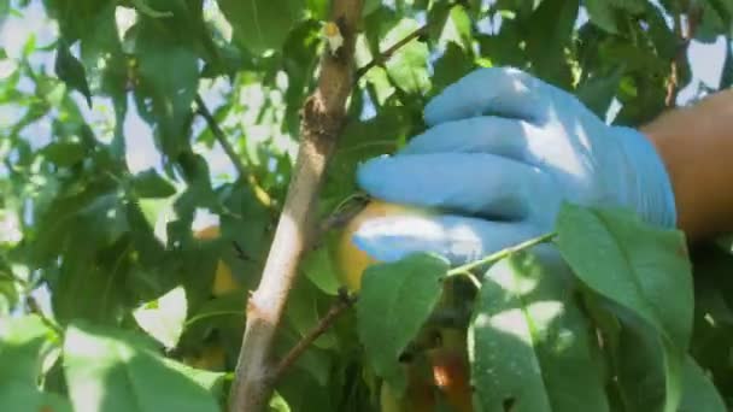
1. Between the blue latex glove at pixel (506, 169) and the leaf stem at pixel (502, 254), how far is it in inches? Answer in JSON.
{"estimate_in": 3.4}
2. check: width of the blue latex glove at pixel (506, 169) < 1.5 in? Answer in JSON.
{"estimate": false}
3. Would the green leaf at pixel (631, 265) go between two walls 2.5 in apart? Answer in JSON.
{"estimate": true}
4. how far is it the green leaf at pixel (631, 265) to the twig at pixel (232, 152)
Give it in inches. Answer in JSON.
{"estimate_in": 15.9}
